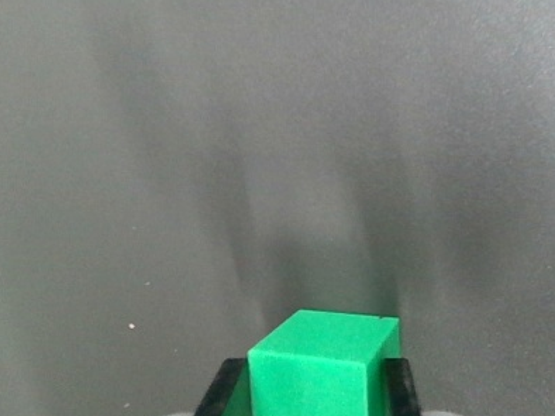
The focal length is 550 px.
Which of these two is further from the camera: the spot at column 247, row 313, the green cube at pixel column 319, row 395?
Answer: the spot at column 247, row 313
Estimate how far from the lens the spot at column 490, row 246 is.
Answer: 15.2 cm
Compared with the spot at column 296, row 3, is the spot at column 316, row 354 closer to the camera? Yes or no?
Answer: yes
i need the depth for the spot at column 65, row 288
Answer: 22.9 cm
How far off is the spot at column 76, row 381 from whoever took this picture?
Answer: 23.4 cm
